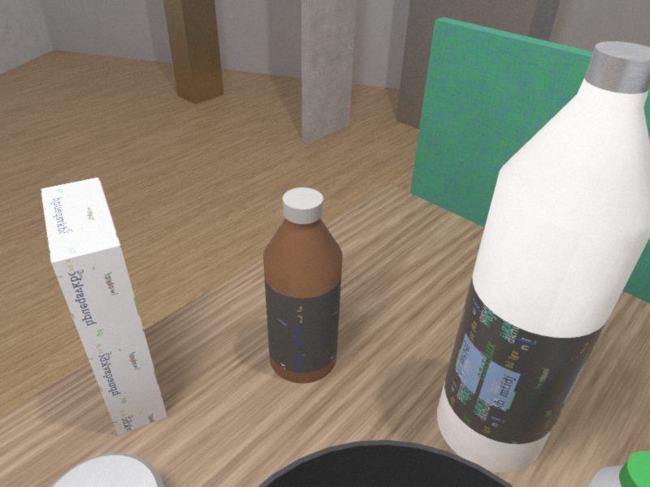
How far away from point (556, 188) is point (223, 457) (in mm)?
315

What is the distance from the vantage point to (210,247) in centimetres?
172.4

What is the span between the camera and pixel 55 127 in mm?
2402

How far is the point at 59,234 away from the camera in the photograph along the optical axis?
332mm

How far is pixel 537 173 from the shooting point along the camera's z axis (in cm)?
27.8

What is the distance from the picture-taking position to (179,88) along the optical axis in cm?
268.5

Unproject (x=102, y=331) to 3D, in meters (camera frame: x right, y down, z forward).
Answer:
(-0.153, 0.061, 0.357)

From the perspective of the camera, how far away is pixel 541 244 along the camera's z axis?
281 millimetres

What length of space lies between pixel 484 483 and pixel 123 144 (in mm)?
2294

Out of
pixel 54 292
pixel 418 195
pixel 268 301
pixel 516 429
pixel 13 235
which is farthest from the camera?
pixel 13 235

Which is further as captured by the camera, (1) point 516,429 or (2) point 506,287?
(1) point 516,429

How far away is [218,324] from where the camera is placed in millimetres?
524

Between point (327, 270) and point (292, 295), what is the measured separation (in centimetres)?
3.5

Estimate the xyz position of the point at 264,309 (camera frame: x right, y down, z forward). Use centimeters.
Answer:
(-6.3, 6.9, 54.2)

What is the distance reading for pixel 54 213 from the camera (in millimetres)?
351

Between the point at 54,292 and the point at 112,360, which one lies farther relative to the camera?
the point at 54,292

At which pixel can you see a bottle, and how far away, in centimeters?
(302,290), 40.0 centimeters

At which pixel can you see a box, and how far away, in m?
[101,301], 0.343 m

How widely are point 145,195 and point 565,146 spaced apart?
188.4cm
